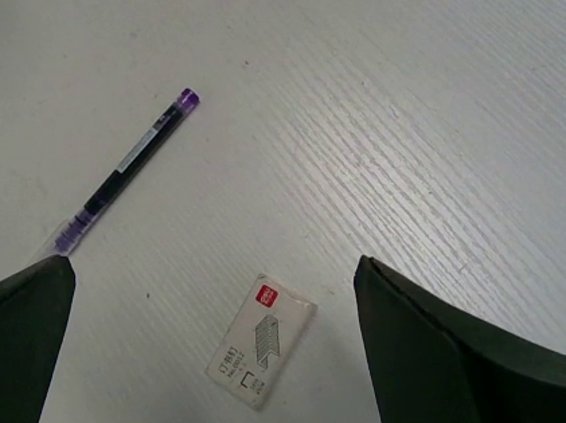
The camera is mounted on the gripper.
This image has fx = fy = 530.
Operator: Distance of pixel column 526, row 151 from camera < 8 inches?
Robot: No.
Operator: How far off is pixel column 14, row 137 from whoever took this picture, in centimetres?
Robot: 29.7 centimetres.
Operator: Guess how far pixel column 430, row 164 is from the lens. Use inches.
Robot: 10.4 inches.
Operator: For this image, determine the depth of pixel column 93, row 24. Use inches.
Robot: 11.9 inches.
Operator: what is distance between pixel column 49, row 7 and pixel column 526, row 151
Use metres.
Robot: 0.279 metres.
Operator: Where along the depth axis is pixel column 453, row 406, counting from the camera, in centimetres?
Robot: 8.8 centimetres.
